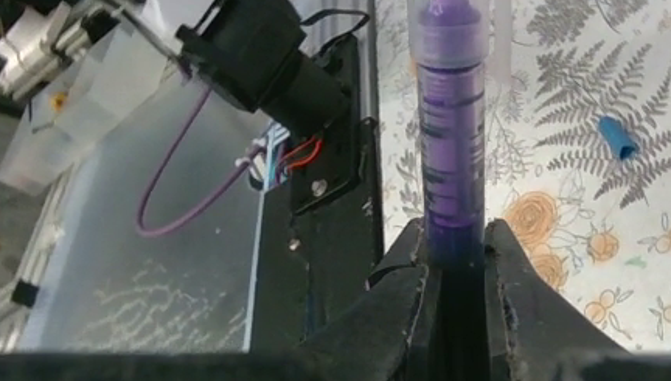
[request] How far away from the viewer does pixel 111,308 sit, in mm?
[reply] It's 726mm away.
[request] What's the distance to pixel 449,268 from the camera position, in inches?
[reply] Maybe 4.3in.
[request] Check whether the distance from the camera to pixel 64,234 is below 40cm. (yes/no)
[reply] No.
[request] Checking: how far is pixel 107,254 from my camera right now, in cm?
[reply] About 79.9cm from the camera.
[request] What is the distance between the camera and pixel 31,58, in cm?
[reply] About 144.4cm.
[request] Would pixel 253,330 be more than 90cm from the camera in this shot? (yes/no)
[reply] No.
